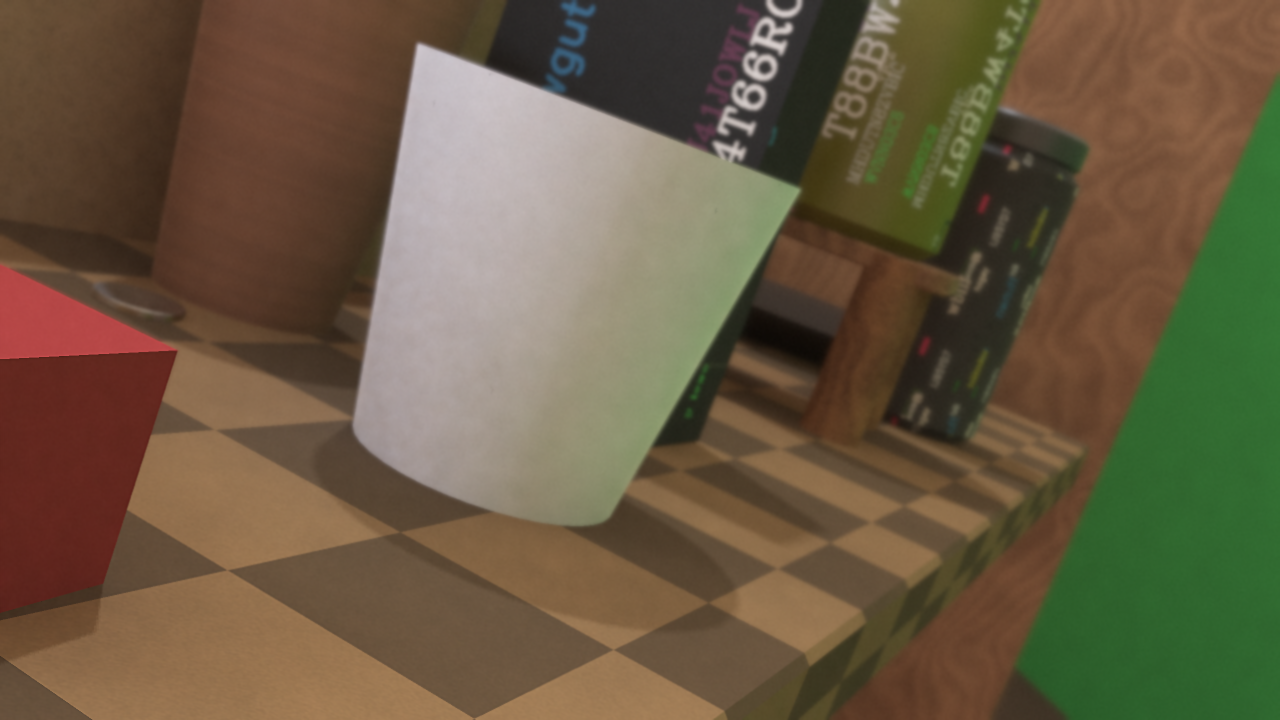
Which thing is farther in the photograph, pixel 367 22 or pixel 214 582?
pixel 367 22

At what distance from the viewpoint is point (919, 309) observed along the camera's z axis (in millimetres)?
553

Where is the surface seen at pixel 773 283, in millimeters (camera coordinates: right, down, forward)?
(89, -51, 888)

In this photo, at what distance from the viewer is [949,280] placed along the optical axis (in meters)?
0.492

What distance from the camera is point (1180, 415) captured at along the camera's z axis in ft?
10.451

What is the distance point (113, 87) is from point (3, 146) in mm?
34

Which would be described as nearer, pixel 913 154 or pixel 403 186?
pixel 403 186

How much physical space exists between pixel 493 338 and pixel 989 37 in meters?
0.301

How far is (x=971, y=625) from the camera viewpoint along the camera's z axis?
889mm

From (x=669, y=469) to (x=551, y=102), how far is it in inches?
5.55

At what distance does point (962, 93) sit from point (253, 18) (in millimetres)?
271

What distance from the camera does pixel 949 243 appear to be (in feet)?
1.906

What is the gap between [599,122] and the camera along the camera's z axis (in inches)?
9.54

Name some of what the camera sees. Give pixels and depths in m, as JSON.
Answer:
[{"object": "jar", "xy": [992, 272], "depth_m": 0.578}]

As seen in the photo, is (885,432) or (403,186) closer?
(403,186)

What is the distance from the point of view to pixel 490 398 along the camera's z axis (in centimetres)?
26.0

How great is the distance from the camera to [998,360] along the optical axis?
23.40 inches

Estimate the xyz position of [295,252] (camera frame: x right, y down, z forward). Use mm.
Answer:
(-88, -28, 340)
